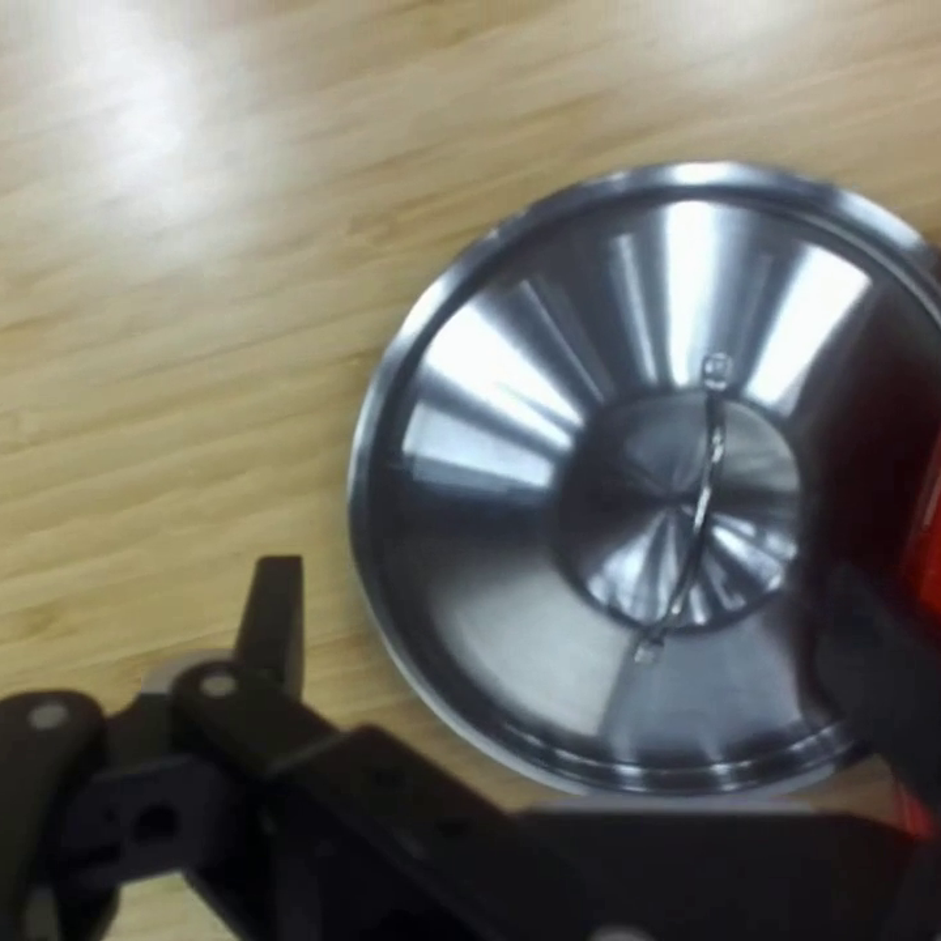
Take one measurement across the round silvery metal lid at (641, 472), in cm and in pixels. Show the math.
Physical size ~ 12.1 cm
Edges: (547, 782), (735, 164)
Size in the image = sqrt((735 - 547)**2 + (782 - 164)**2) = 646 px
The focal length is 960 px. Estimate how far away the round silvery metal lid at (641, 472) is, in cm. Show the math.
Distance = focal length * physical size / size in the image = 960 * 12.1 / 646 = 18.0 cm
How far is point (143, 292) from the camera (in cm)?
17.9
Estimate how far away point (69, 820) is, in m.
0.094
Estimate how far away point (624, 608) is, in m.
0.185
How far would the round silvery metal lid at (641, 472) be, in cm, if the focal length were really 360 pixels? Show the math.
Distance = focal length * physical size / size in the image = 360 * 12.1 / 646 = 6.7 cm
